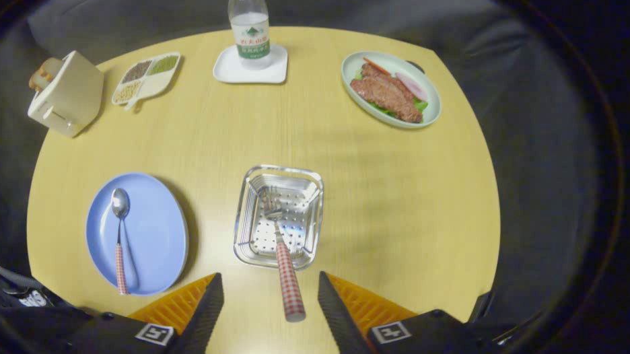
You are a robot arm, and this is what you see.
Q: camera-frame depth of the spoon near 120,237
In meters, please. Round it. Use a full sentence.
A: The spoon near 120,237 appears at a camera distance of 0.23 meters.
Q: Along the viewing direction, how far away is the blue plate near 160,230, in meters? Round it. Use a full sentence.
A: From where the picture was taken, the blue plate near 160,230 is about 0.25 meters away.
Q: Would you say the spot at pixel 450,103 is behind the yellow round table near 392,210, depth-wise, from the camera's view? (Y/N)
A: Y.
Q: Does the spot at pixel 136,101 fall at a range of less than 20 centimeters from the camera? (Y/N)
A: N.
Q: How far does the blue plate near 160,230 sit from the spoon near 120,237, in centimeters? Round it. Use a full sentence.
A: The distance separating the spoon near 120,237 and the blue plate near 160,230 is roughly 8 centimeters.
